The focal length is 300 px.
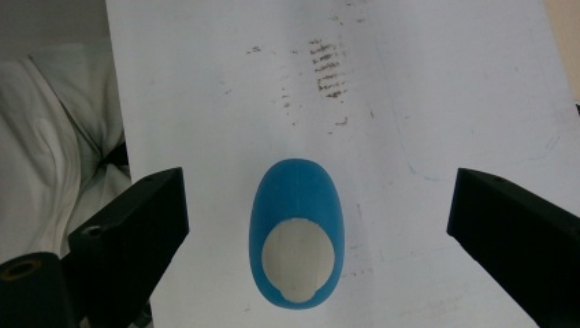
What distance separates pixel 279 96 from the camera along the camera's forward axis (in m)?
0.334

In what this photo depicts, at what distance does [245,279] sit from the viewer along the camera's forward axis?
12.41 inches

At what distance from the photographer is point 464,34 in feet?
1.117

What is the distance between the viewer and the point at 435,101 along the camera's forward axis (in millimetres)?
333

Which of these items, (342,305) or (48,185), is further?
(48,185)

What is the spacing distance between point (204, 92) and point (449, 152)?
28.1 centimetres

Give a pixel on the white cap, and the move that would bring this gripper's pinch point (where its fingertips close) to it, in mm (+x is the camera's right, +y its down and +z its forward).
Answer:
(298, 260), offset (-5, 34, 12)

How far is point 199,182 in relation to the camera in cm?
32.6

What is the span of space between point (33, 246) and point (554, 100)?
685mm

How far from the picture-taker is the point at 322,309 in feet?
1.022

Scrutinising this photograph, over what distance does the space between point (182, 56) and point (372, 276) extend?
1.059 feet

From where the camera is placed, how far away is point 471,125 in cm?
33.0

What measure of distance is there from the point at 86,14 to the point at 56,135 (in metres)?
0.864

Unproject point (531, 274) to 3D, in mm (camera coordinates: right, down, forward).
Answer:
(58, 26, 70)

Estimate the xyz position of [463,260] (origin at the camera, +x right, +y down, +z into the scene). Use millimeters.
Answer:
(185, 103, 316)

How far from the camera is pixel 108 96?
0.477 meters

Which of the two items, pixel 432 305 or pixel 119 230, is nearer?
pixel 119 230

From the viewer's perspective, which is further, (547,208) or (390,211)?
(390,211)
